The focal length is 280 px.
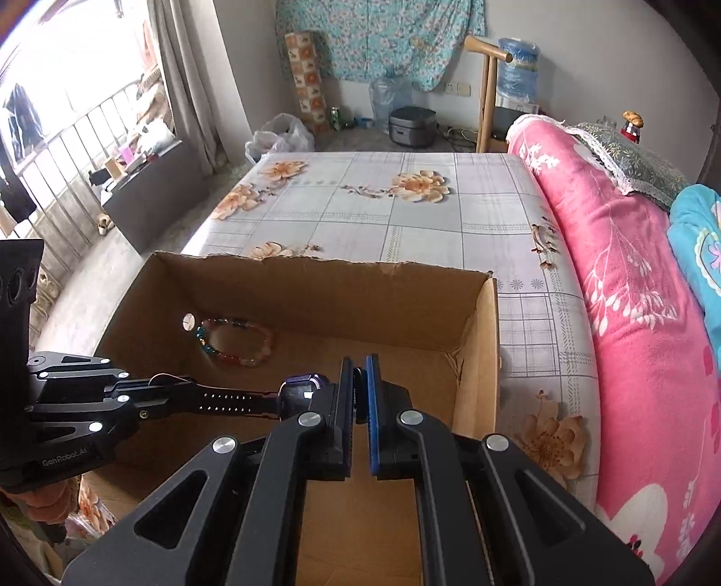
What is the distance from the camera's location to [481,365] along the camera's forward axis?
14.7 cm

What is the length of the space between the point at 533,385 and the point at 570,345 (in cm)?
6.1

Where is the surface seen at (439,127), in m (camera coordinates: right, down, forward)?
(0.554, -1.150, 1.563)

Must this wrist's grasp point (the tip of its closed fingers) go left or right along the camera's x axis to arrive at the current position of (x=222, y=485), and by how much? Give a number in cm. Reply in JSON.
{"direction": "left", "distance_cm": 3.3}

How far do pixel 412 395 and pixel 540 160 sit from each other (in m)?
0.522

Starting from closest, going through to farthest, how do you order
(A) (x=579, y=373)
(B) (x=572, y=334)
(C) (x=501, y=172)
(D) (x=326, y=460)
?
(D) (x=326, y=460), (A) (x=579, y=373), (B) (x=572, y=334), (C) (x=501, y=172)

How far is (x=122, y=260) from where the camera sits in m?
1.234

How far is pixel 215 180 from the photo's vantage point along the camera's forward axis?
4.993 ft

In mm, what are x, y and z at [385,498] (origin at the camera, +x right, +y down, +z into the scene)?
(22, 161, 179)

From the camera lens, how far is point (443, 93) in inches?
55.37

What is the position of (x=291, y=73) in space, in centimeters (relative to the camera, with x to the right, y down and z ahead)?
(-45.5, -155.8, 142.1)

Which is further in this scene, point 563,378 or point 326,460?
point 563,378

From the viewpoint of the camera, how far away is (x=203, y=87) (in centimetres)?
112.4

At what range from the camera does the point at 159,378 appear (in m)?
0.126

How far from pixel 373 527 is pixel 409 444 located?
170 millimetres

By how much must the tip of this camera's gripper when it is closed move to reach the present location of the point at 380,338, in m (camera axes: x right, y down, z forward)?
(0.020, 0.001, 0.121)

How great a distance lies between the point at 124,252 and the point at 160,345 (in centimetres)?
168.1

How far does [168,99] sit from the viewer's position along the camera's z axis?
3.459 ft

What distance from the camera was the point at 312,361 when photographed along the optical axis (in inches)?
10.16

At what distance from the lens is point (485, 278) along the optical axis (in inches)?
6.17

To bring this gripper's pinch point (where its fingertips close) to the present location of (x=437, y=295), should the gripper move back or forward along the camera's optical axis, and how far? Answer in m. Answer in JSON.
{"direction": "forward", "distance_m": 0.053}

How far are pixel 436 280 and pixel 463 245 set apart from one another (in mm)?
186

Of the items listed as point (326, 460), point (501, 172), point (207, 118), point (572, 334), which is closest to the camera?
point (326, 460)

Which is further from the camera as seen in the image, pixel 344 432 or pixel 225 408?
pixel 225 408

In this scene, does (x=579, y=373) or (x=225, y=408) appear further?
(x=579, y=373)

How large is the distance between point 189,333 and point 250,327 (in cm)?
8.3

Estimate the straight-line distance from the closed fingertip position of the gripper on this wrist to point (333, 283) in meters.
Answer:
0.085
